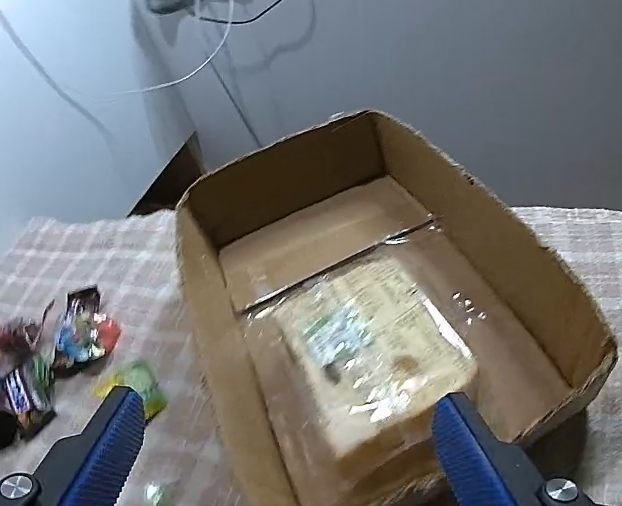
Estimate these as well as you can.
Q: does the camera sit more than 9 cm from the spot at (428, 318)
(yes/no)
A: yes
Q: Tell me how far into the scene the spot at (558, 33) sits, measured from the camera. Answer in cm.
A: approx. 51.2 cm
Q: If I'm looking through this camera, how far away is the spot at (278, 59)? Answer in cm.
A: approx. 69.5 cm
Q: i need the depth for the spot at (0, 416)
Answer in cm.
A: approx. 11.9 cm
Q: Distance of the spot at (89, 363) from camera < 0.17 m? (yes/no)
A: no
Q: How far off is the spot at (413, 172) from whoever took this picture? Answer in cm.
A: approx. 32.0 cm
